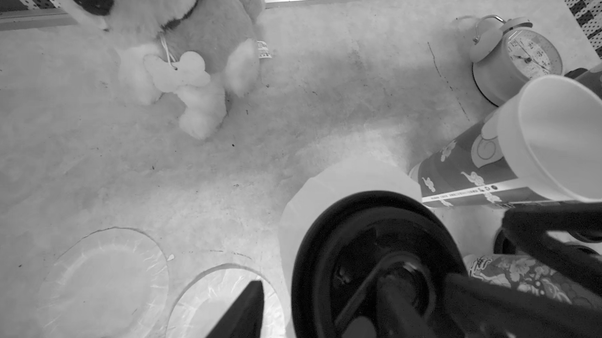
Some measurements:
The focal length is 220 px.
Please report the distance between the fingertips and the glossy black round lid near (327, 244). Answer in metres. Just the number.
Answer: 0.019
